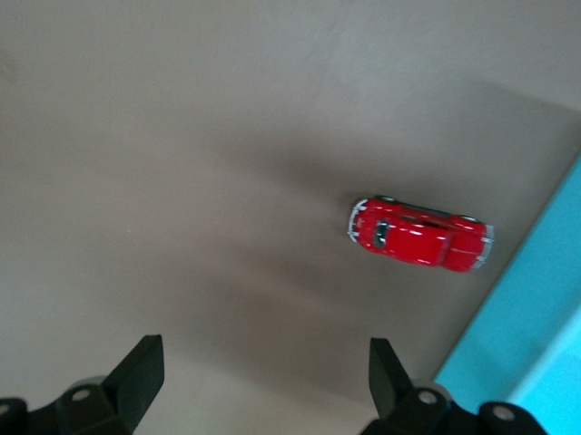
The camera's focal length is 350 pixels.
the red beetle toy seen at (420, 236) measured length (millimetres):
114
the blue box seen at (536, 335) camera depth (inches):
8.9
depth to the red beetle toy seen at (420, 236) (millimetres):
263
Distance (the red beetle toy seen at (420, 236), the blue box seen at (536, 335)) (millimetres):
96
